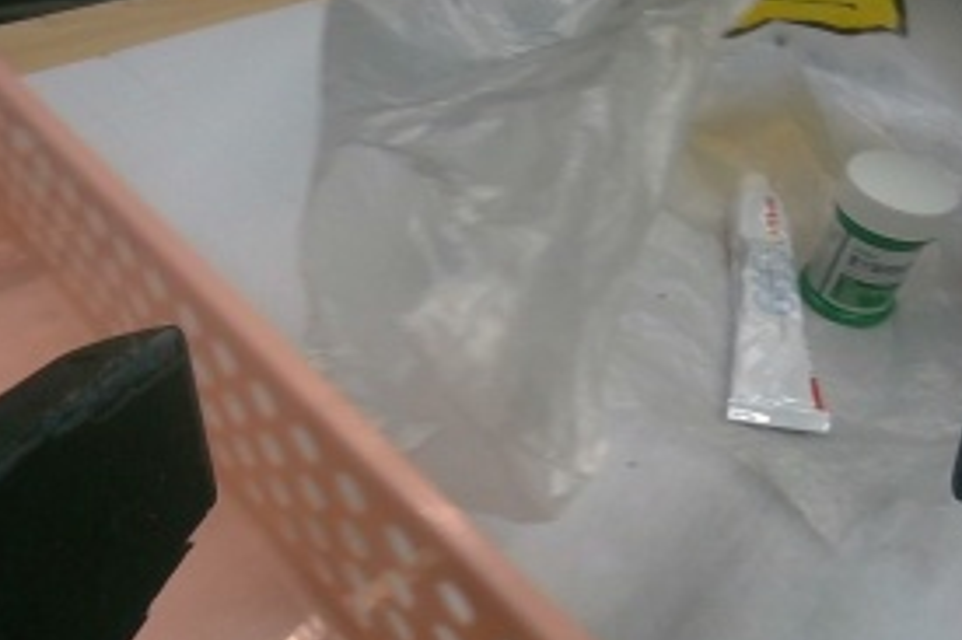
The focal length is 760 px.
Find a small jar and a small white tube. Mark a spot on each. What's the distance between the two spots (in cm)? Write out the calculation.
Small jar: pixel (897, 194), depth ≈ 26.2 cm
Small white tube: pixel (774, 400), depth ≈ 25.8 cm
Offset across the image ≈ 8.4 cm
Depth offset = 26.2 - 25.8 = 0.4 cm
Distance = √(offset across the image² + depth offset²) = √(8.4² + 0.4²) = 8.4 cm
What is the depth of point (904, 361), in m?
0.281
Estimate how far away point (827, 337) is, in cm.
28.7
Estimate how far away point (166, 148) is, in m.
0.322
